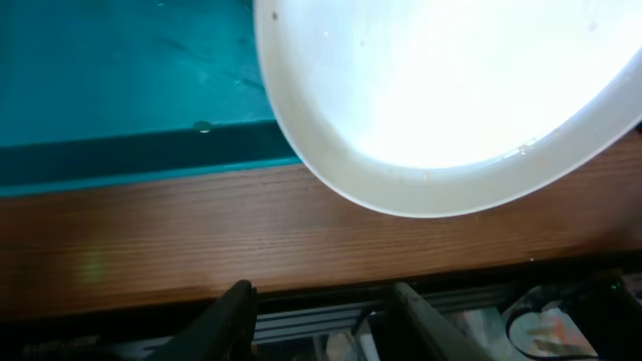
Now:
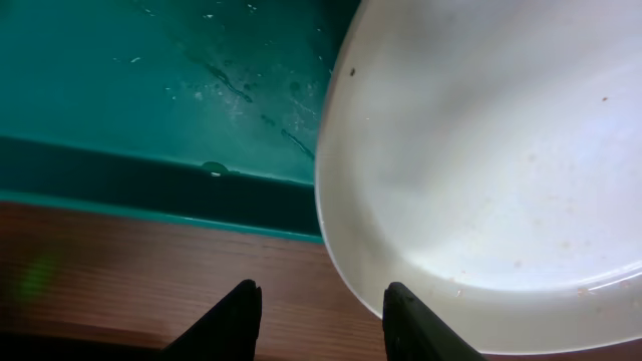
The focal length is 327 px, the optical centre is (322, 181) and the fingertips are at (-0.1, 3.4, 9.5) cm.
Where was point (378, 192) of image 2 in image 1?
[328, 104]
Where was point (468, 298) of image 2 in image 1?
[435, 178]
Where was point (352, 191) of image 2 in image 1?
[310, 111]
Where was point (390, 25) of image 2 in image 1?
out of view
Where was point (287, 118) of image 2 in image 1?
[244, 69]
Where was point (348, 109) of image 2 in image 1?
[284, 47]
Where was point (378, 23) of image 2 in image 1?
out of view
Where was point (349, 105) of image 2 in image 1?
[283, 43]
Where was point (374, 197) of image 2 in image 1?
[328, 110]
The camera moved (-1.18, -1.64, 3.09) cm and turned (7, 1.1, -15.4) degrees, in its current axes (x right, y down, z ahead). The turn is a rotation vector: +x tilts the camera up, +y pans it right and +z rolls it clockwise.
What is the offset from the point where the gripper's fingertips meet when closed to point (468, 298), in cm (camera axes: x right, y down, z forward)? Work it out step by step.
In image 1: (435, 178)
Lens distortion: small
Without the rotation = (435, 178) rotated by (-7, -1.1, 15.4) degrees = (421, 247)
Disparity in y = 247 − 298 = -51 px
Pixels from centre = 247 − 181 = 66 px
Depth = (focal length × move down − pixels from centre × move ahead) ÷ disparity = (327 × (-1.64) − 66 × 3.09) ÷ (-51) = (-536.28 − 203.94) ÷ (-51) = -740.22 ÷ (-51) = 14.5 cm
Right of the camera = (x − centre x) × depth ÷ focal length = (468 − 322) × 14.5 ÷ 327 = 6.5 cm
Down from the camera = (y − centre y) × depth ÷ focal length = (298 − 181) × 14.5 ÷ 327 = 5.2 cm
From the fingertips = (right, down, depth) − fingertips = (6.5, 5.2, 14.5) − (-0.1, 3.4, 9.5) = (6.6, 1.8, 5.0) cm
Between the fingers? no
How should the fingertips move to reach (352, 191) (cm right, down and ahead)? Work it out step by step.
In image 1: (310, 111)
Lens distortion: small
Without the rotation = (310, 111) rotated by (-7, -1.1, 15.4) degrees = (317, 150)
Disparity in y = 150 − 191 = -41 px
Pixels from centre = 150 − 181 = -31 px
Depth = (focal length × move down − pixels from centre × move ahead) ÷ disparity = (327 × (-1.64) − (-31) × 3.09) ÷ (-41) = (-536.28 − (-95.79)) ÷ (-41) = -440.49 ÷ (-41) = 10.7 cm
Right of the camera = (x − centre x) × depth ÷ focal length = (352 − 322) × 10.7 ÷ 327 = 1.0 cm
Down from the camera = (y − centre y) × depth ÷ focal length = (191 − 181) × 10.7 ÷ 327 = 0.3 cm
From the fingertips = (right, down, depth) − fingertips = (1.0, 0.3, 10.7) − (-0.1, 3.4, 9.5) = (1.1, -3.1, 1.2) cm
Between the fingers? no
